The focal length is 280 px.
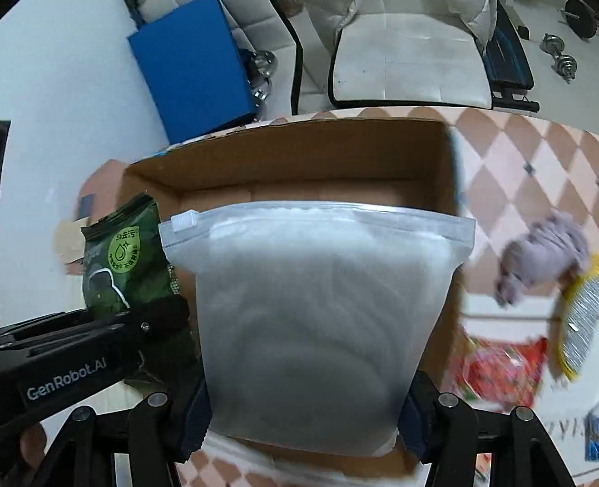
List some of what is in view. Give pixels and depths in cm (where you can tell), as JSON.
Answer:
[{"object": "frosted white zip bag", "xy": [317, 308], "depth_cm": 8.2}, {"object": "pink diamond-pattern cloth", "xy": [553, 163]}, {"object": "green packet", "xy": [126, 263]}, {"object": "grey-purple cloth", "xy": [544, 254], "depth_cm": 20.3}, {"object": "yellow-edged packet", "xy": [581, 317]}, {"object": "red packet", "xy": [503, 367], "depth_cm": 20.8}]

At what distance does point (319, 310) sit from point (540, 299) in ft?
0.898

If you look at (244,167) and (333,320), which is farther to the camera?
(244,167)

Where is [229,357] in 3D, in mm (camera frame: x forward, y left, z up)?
(87, 24, -38)

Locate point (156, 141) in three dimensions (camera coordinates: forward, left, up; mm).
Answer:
(769, 453, 337)

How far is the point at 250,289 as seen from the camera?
85mm

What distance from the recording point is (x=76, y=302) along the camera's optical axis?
0.485m

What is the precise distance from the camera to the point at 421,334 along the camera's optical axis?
0.079 metres

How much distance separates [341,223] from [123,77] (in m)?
0.895

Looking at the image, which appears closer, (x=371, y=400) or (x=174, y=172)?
(x=371, y=400)

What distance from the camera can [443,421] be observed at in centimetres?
6.2

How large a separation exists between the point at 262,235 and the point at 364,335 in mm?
44

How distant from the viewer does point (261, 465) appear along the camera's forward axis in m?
0.287

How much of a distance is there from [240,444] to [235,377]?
31.5 cm

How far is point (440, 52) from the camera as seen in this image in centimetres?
56.2

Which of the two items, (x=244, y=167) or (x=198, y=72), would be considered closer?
(x=244, y=167)

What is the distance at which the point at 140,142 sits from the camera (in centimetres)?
70.9

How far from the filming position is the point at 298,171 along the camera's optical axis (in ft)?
0.904
